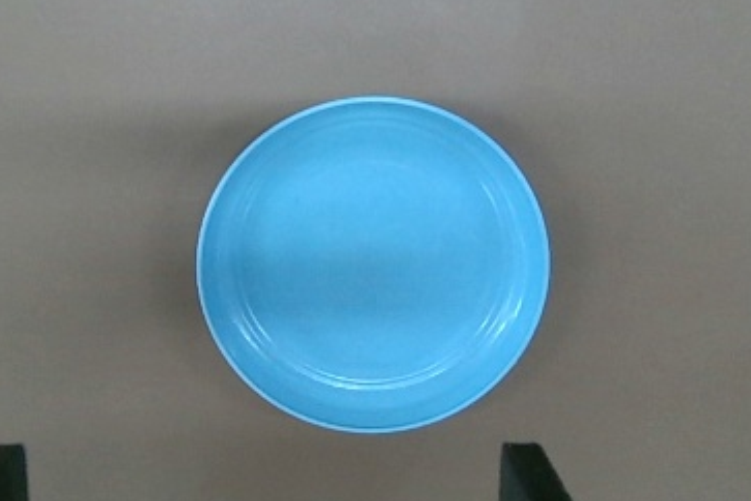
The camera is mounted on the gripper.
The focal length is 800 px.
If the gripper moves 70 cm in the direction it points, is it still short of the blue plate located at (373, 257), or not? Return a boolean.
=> false
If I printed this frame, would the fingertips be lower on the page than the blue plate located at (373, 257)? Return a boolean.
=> true
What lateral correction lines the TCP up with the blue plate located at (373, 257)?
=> right 4.3 cm
